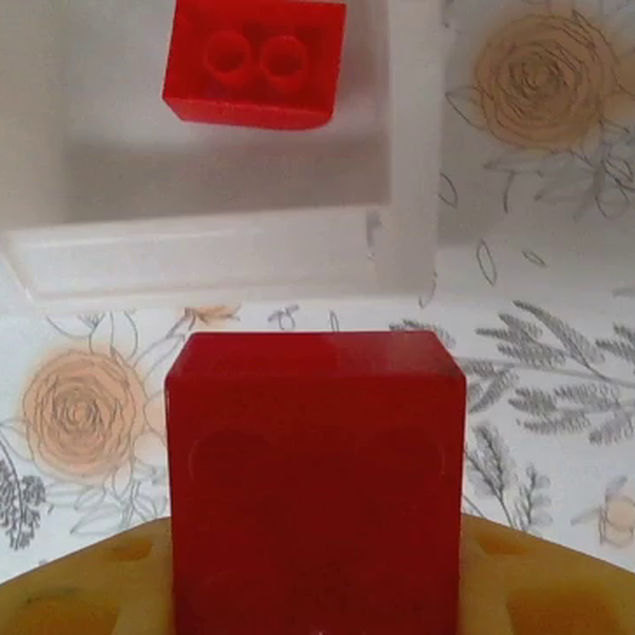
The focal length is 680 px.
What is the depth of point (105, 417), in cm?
21.1
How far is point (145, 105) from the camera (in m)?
0.21
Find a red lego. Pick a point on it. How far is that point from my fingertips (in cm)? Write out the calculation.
Where the fingertips would meet: at (312, 552), depth ≈ 9.3 cm
Red lego: at (320, 442), depth ≈ 6.9 cm
Forward = object depth - fingertip depth = 6.9 - 9.3 = -2.4 cm
Right of the fingertips ≈ 0.1 cm
Down from the fingertips ≈ -2.0 cm
Distance = √(forward² + right² + down²) = √((-2.4)² + 0.1² + (-2.0)²) = 3.1 cm
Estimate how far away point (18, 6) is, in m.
0.19
